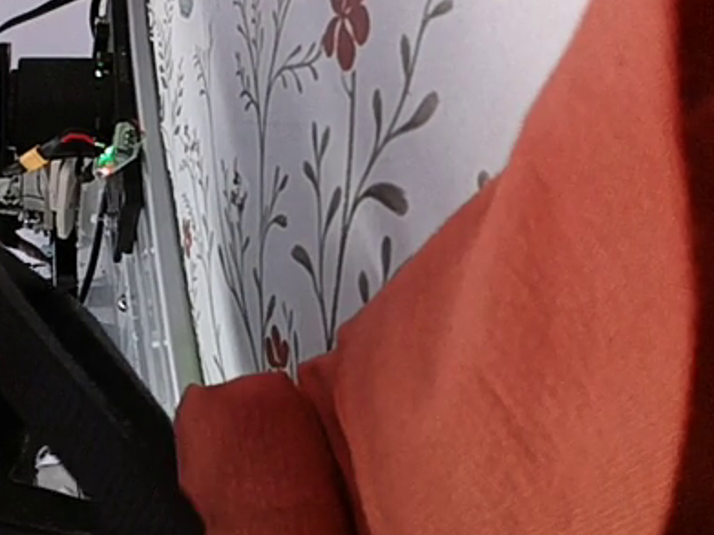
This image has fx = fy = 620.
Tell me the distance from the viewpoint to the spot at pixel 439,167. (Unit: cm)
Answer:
8.7 cm
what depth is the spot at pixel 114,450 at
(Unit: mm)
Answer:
77 mm
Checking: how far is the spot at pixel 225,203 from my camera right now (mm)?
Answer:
174 mm
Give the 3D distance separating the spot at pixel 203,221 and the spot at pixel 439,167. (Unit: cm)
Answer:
12.6 cm
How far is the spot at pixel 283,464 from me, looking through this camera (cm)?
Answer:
9.2 cm
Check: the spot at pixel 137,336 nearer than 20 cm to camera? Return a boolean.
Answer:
false
